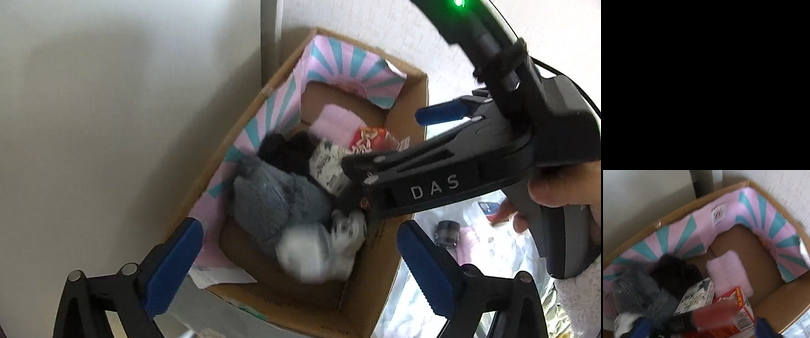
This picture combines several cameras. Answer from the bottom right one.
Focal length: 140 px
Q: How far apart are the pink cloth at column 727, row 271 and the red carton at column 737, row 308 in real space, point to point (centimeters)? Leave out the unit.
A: 6.8
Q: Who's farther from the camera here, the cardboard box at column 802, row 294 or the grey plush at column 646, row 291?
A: grey plush
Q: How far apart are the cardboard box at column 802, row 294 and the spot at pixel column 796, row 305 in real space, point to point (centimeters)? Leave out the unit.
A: 2.1
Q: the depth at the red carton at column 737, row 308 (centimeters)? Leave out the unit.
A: 13.3
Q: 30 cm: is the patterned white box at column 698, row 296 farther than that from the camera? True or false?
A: false
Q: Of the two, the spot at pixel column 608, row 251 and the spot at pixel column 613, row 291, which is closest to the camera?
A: spot at pixel column 613, row 291
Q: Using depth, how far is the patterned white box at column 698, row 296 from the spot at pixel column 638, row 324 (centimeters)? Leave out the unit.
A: 9.2
